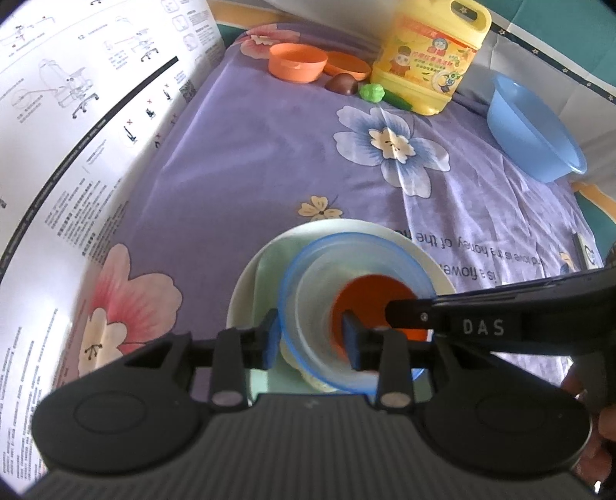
I'm trying to figure out how much farther back the green toy at pixel (x=372, y=92) is than the white plate at pixel (x=246, y=292). Any idea, in cm? approximately 18.6 cm
The blue basin at pixel (x=534, y=130) from the green toy at pixel (x=372, y=92), distance, in cm? approximately 28.8 cm
The yellow detergent jug at pixel (x=431, y=54) — depth, in cm? approximately 34.3 cm
In this picture, how far from the camera is the orange plate at pixel (x=347, y=65), in cm? approximately 42.3 cm
How far away does the spot at pixel (x=464, y=106) sit from the point where this was shot, in cm? approximately 49.6 cm
which one closer to camera, the spot at pixel (x=476, y=372) or the purple flowered cloth at pixel (x=268, y=154)? the spot at pixel (x=476, y=372)
Measured from the camera, is the spot at pixel (x=452, y=226) farther than the blue basin at pixel (x=534, y=130)? Write 1 for yes and 0 for no. 0
Estimate, in the real 3D scene, the distance from the spot at pixel (x=315, y=29) to the purple flowered cloth at pixel (x=268, y=154). Report lengths in cm. approximately 34.2 cm
